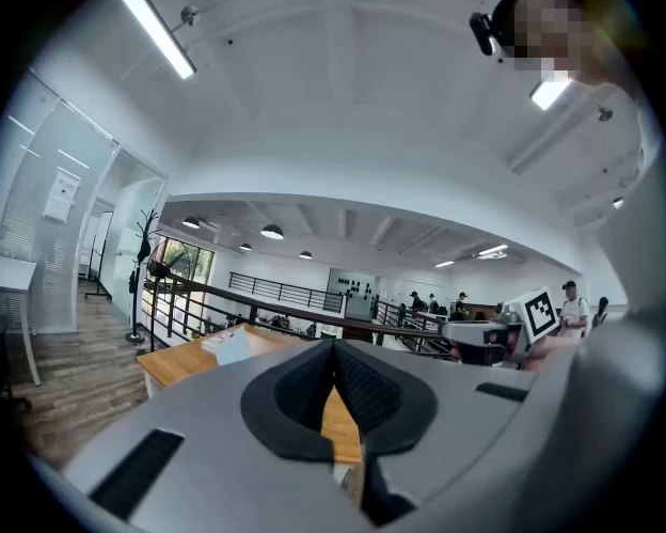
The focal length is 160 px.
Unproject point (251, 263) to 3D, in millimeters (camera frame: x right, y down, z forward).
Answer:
(-4130, -155, 7631)

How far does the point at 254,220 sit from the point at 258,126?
4.807 metres

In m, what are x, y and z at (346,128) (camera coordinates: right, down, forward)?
(0.174, -1.793, 1.701)

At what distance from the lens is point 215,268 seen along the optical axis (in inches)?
253.67

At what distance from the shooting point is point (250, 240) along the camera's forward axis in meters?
7.558

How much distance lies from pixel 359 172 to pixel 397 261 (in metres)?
6.402

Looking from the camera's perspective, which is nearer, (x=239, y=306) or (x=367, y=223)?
(x=367, y=223)

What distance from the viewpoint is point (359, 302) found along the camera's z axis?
807.7 centimetres

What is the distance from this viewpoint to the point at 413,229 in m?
5.001

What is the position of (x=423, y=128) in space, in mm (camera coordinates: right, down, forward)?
(1248, -1902, 1628)

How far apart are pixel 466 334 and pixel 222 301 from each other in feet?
28.677

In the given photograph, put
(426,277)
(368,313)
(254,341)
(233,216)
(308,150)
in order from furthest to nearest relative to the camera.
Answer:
(368,313) > (426,277) > (233,216) > (308,150) > (254,341)

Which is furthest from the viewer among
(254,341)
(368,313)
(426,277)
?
(368,313)

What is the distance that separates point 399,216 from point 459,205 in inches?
29.20

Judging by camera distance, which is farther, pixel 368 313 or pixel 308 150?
pixel 368 313

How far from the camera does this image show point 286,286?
7517 millimetres

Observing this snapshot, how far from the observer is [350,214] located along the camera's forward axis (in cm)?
502.8

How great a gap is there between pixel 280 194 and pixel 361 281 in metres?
7.072

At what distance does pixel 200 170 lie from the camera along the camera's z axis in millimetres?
1837

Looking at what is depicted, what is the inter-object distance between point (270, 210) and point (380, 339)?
17.811ft

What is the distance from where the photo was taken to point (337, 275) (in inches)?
327.01

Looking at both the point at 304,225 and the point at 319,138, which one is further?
the point at 304,225

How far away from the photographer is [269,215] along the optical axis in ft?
18.584
